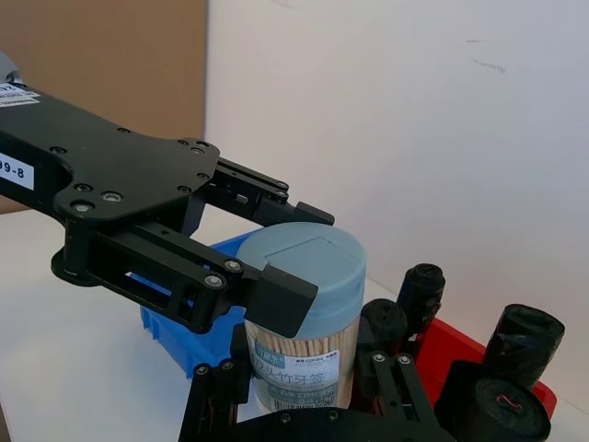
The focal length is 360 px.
**Which one is more in the foreground, the spot at pixel (444, 364) or the spot at pixel (383, 129)?**
The spot at pixel (444, 364) is nearer the lens.

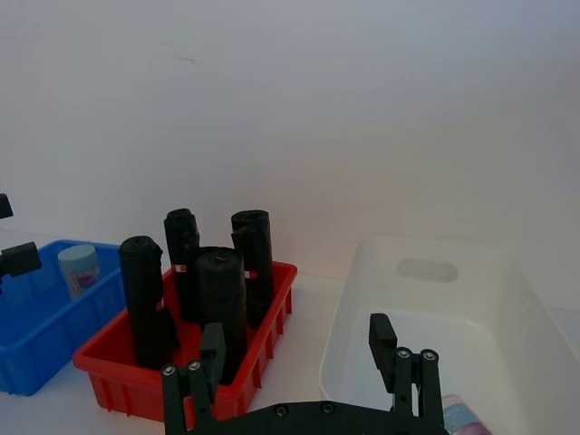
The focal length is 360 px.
**Which one is more in the foreground, the spot at pixel (537, 59) or the spot at pixel (524, 227)?**
The spot at pixel (537, 59) is nearer the lens.

